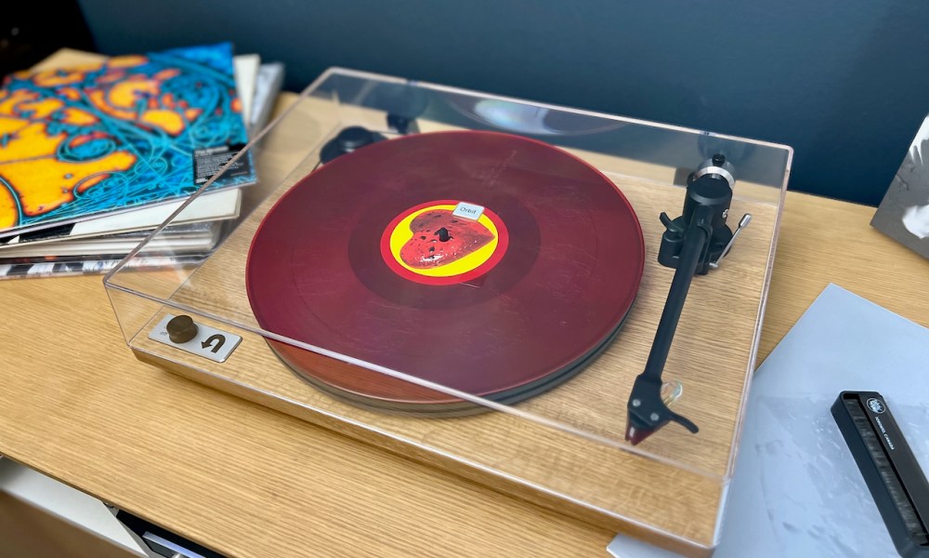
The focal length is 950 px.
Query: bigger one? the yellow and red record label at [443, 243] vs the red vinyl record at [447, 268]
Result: the red vinyl record
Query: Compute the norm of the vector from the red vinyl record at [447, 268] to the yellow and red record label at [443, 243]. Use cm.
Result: about 2.8 cm
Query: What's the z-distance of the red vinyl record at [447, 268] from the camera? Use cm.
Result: about 71.4 cm
